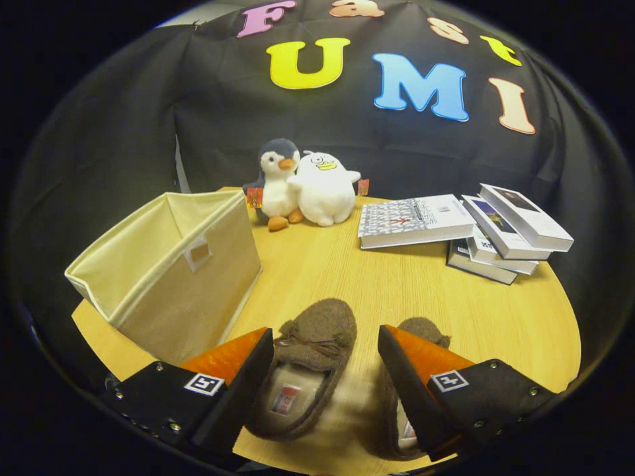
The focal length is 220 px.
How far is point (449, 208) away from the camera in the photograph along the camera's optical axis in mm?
417

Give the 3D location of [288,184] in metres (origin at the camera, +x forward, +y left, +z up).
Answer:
(0.482, 0.068, 0.142)

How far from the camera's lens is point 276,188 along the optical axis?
1.592ft

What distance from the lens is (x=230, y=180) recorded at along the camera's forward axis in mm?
902

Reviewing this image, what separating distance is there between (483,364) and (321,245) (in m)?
0.406

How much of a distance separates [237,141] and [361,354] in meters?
0.929

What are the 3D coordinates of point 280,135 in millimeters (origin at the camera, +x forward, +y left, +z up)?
(746, 147, 454)

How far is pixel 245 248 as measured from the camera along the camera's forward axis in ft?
1.095

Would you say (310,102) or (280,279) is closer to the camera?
(280,279)

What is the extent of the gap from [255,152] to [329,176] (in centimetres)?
48.7

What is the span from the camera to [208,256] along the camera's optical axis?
0.803 ft

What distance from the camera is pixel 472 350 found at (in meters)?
0.214

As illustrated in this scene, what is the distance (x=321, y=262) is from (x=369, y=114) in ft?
2.019

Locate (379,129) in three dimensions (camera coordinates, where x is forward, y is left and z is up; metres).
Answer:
(0.652, -0.211, 0.438)

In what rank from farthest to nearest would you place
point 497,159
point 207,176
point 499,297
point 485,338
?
point 207,176 → point 497,159 → point 499,297 → point 485,338

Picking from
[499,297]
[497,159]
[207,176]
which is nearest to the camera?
[499,297]

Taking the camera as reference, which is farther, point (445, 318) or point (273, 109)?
point (273, 109)

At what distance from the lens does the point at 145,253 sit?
12.13 inches

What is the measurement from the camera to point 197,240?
224 millimetres

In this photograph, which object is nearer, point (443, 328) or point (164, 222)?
point (443, 328)

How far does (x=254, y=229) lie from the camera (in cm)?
53.4

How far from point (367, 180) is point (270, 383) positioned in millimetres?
560

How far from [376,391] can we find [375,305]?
0.508 ft
